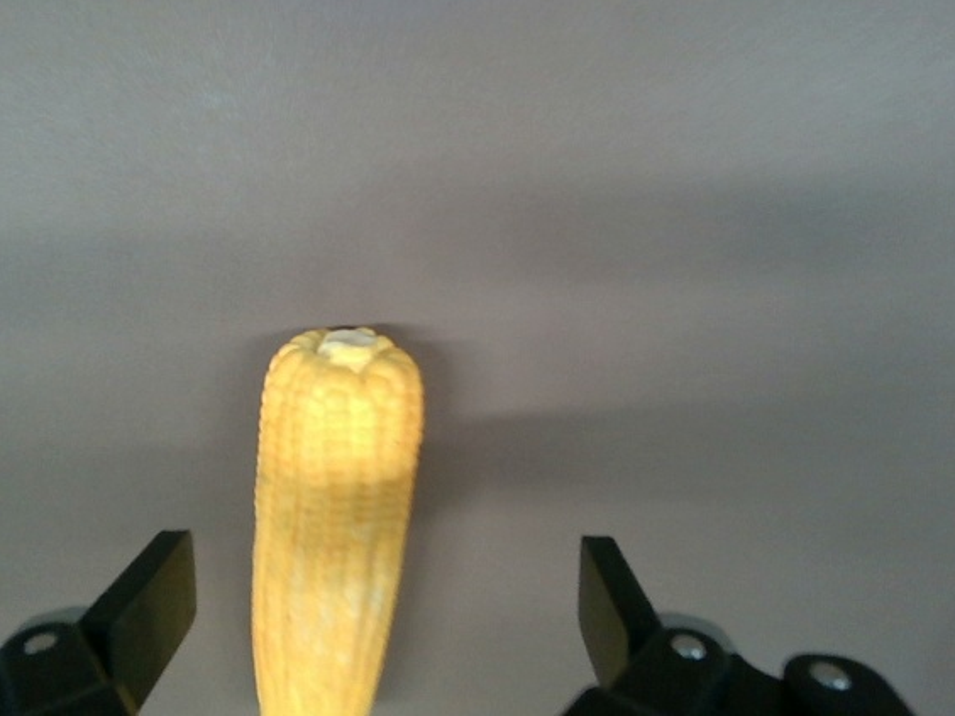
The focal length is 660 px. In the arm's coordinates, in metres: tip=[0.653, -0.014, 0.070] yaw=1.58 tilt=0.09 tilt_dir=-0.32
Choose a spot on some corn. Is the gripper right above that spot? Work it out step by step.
Corn: pixel (334, 513)
Spot straight below the gripper: (402, 487)
Gap right in the image ~ -0.020 m
Gap up in the image ~ -0.006 m
Image right, in the arm's axes = (cos(yaw), sin(yaw)) = (cos(1.58), sin(1.58)) = (-0.009, 1.000)
Image up, in the arm's axes = (-sin(yaw), cos(yaw)) = (-1.000, -0.009)
Move = gap right * image right + gap up * image up = -0.020 * (-0.009, 1.000) + (-0.006) * (-1.000, -0.009) = (0.006, -0.020) m
New position = tip + move = (0.653, -0.014) + (0.006, -0.020) = (0.659, -0.034) m
Distance to move = sqrt(0.006**2 + (-0.020)**2) = 0.021 m
Lined up (within 0.02 m)? 0.021 >= 0.02, so no
